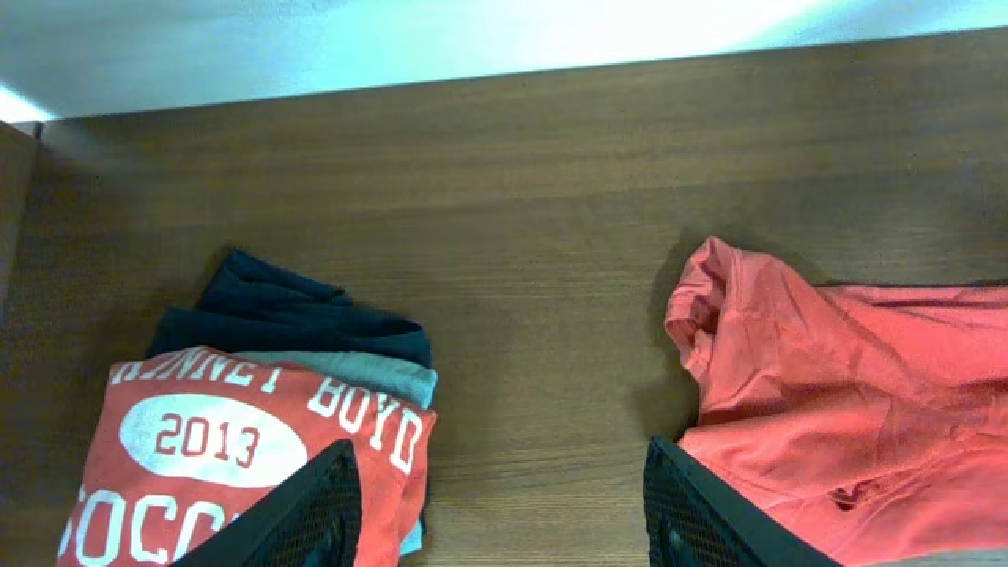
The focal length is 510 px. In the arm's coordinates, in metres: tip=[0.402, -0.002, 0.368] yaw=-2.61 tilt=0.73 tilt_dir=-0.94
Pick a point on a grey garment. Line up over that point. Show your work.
Grey garment: at (397, 377)
Spot straight below the gripper: (541, 435)
Gap right in the image ≈ -0.115 m
Gap up in the image ≈ 0.045 m
Image right, in the arm's axes = (cos(yaw), sin(yaw)) = (cos(-2.61), sin(-2.61)) = (-0.862, -0.507)
Image up, in the arm's axes = (-sin(yaw), cos(yaw)) = (0.507, -0.862)
Move = gap right × image right + gap up × image up = -0.115 × (-0.862, -0.507) + 0.045 × (0.507, -0.862) = (0.122, 0.020) m
New position = tip + move = (0.402, -0.002) + (0.122, 0.020) = (0.524, 0.018) m
Length of the move = √(0.122² + 0.020²) = 0.124 m
Lined up before moving (within 0.02 m)? 0.124 ≥ 0.02, so no
